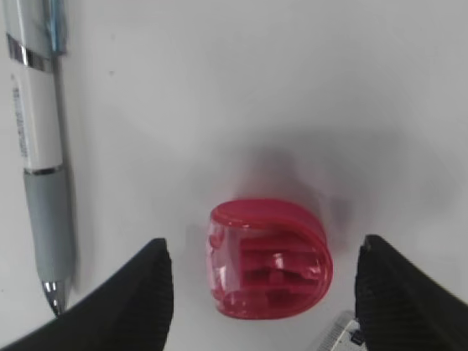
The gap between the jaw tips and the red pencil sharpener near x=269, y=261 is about 0.011 meters.
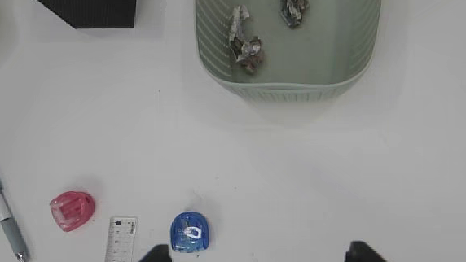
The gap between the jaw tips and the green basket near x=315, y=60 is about 0.331 meters.
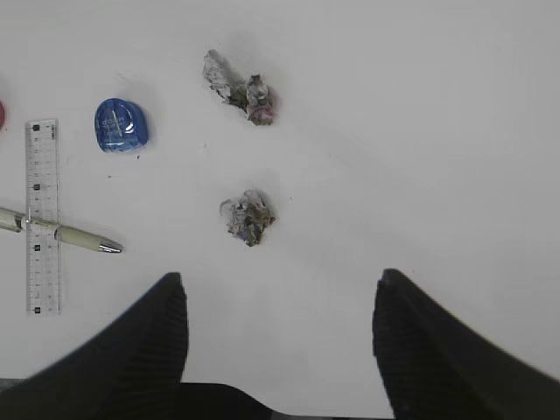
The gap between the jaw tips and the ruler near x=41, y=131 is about 0.322 meters.
